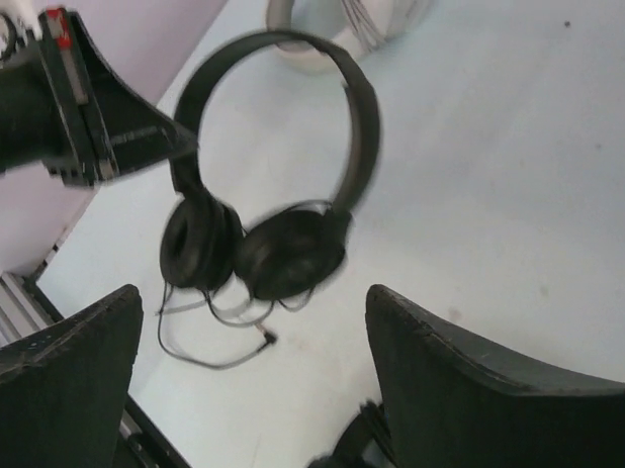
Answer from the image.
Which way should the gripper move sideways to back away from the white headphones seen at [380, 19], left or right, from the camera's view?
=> left
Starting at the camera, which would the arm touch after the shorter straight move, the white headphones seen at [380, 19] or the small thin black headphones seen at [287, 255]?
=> the small thin black headphones
